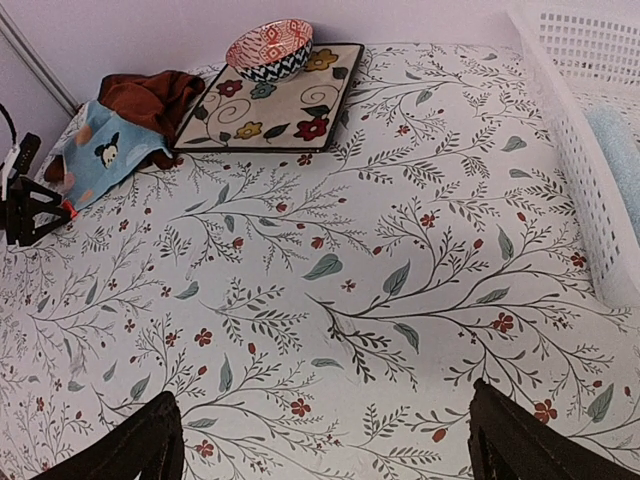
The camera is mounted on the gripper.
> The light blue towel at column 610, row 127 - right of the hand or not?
yes
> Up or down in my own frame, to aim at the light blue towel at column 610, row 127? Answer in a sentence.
For the jaws to point directly at the light blue towel at column 610, row 127, the camera frame direction is up.
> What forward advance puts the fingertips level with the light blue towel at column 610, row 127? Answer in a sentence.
In the gripper's forward direction, the gap from the tips to the light blue towel at column 610, row 127 measures 15.7 centimeters.
